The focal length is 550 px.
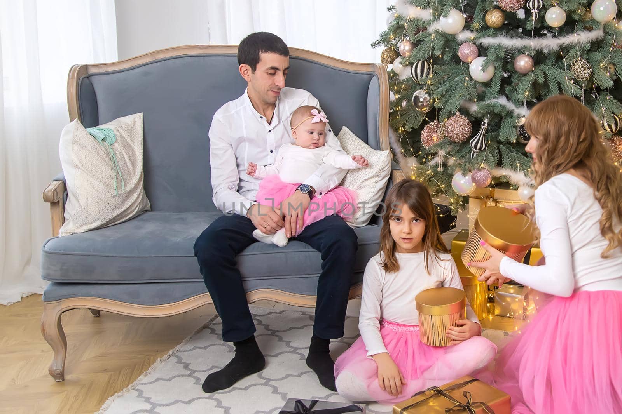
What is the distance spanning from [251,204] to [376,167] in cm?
54

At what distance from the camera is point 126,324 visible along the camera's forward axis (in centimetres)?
261

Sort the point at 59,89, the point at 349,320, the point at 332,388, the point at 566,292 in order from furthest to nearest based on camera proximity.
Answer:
the point at 59,89 > the point at 349,320 > the point at 332,388 > the point at 566,292

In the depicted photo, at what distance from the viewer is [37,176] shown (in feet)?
10.1

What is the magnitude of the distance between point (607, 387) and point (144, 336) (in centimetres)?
184

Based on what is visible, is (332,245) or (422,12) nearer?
(332,245)

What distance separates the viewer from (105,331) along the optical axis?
8.32ft

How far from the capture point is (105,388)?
2.03 metres

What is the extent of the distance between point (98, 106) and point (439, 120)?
5.53 feet

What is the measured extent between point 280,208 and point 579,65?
1428 mm

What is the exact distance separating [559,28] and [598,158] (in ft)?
3.81

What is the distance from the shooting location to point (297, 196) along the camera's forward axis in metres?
2.13

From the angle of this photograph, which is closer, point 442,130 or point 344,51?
point 442,130

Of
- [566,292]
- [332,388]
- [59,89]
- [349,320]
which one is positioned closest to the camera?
[566,292]

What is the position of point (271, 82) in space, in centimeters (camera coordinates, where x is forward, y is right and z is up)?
(235, -17, 53)

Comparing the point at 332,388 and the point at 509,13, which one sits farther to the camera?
the point at 509,13

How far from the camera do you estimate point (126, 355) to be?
7.53 ft

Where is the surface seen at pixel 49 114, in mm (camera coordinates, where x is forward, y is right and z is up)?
(3139, -1486, 527)

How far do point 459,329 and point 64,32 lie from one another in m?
2.70

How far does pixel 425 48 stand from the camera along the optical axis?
8.87 feet

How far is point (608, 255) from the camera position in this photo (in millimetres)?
1543

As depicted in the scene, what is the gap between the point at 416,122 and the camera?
113 inches

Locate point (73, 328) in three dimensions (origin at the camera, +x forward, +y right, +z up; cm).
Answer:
(257, -111, -57)
